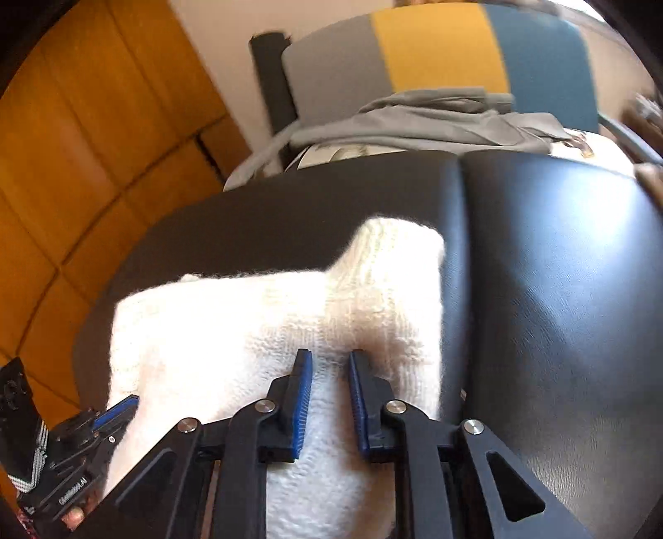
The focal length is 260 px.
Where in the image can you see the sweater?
[249, 315]

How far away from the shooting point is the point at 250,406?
0.077 metres

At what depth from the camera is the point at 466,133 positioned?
450 mm

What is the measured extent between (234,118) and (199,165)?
1.357ft

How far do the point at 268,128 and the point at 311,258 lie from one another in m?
1.314

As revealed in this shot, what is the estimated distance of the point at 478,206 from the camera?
0.194 m

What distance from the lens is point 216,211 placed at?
0.411 m

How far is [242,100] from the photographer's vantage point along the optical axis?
3.392 feet

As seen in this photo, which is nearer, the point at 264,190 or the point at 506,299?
the point at 506,299

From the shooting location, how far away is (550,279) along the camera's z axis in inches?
4.89

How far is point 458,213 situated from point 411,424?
19.1cm

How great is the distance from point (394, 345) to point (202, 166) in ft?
4.110

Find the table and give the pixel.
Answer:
(560, 270)

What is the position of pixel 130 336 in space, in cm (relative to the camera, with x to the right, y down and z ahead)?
(-15.2, 3.4, 14.7)

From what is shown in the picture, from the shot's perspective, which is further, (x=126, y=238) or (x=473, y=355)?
(x=126, y=238)

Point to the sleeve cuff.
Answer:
(398, 249)

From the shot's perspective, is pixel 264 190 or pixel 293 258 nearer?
pixel 293 258

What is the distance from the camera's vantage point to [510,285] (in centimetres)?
13.6

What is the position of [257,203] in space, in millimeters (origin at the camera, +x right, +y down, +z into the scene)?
(-109, -130, 354)

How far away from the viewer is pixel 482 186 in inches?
8.23
